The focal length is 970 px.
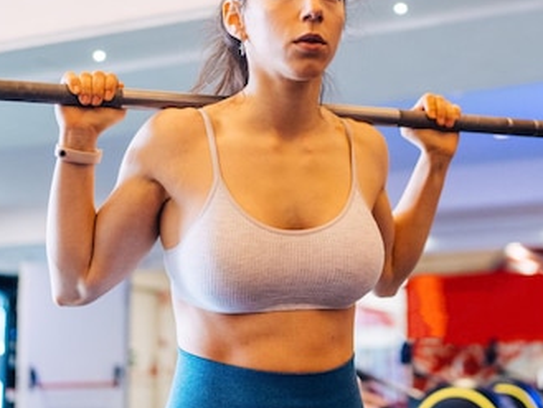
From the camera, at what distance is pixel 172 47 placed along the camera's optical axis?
167 inches

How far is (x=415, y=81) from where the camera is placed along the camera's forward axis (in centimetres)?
473

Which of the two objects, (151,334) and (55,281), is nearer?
(55,281)

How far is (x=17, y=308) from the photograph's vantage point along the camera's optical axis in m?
9.84

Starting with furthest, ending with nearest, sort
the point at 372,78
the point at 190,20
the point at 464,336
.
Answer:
the point at 464,336, the point at 372,78, the point at 190,20

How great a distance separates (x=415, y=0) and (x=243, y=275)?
259 centimetres

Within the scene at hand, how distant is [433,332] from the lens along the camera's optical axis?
9.39 meters

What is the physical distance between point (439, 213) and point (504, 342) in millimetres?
2186

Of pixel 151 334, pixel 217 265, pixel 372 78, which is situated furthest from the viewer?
pixel 151 334

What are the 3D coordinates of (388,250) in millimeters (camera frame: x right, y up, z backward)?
(206, -81, -1698)

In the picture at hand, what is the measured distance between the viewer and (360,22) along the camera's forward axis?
12.8ft

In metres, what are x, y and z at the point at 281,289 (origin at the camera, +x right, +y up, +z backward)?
(0.01, -0.12, -1.33)

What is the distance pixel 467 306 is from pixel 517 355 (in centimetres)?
73

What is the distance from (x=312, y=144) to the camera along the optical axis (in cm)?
149

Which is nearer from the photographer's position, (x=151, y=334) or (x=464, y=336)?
(x=464, y=336)

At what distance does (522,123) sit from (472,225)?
19.0 feet

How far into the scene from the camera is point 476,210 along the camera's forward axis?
7.47 meters

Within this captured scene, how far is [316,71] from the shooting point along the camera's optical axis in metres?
1.40

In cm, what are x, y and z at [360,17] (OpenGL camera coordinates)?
(36, 75, -386)

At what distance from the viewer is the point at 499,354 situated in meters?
9.35

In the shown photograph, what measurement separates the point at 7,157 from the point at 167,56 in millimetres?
2999

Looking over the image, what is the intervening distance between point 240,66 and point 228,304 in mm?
488
